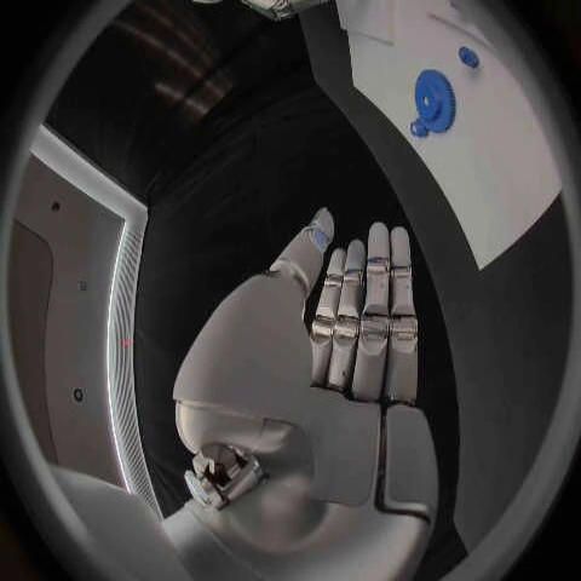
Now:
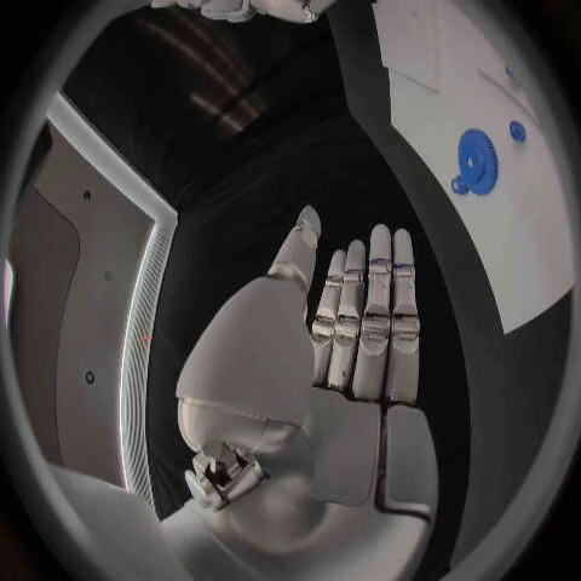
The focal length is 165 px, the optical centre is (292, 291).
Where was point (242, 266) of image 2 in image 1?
[216, 250]
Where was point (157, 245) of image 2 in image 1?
[130, 243]
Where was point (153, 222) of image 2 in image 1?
[122, 220]
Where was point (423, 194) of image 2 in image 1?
[388, 149]
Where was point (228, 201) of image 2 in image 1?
[197, 187]
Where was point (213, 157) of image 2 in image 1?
[180, 145]
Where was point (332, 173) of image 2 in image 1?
[300, 145]
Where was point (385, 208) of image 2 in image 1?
[357, 176]
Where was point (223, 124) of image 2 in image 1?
[188, 108]
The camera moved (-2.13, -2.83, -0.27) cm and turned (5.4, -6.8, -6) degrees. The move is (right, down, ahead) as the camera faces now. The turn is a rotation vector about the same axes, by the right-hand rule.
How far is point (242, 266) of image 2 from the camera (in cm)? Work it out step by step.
Same point in image 1: (216, 250)
Lens distortion: too large to triangulate
Depth ≈ 101.0 cm
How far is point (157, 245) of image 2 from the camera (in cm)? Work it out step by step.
Same point in image 1: (130, 243)
Lens distortion: too large to triangulate
Depth ≈ 141.3 cm
